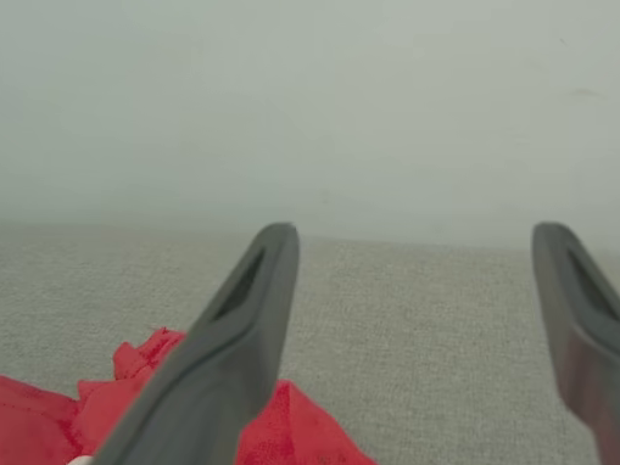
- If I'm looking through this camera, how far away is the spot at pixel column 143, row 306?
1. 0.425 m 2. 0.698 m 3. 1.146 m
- 1
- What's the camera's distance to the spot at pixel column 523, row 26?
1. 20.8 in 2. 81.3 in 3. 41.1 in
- 1
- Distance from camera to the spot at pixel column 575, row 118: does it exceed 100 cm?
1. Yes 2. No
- 2
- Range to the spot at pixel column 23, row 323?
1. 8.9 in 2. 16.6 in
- 2
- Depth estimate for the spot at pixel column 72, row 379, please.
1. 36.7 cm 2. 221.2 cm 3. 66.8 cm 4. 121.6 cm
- 1
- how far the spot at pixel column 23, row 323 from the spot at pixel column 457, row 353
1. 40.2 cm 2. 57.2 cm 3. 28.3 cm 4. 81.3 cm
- 3
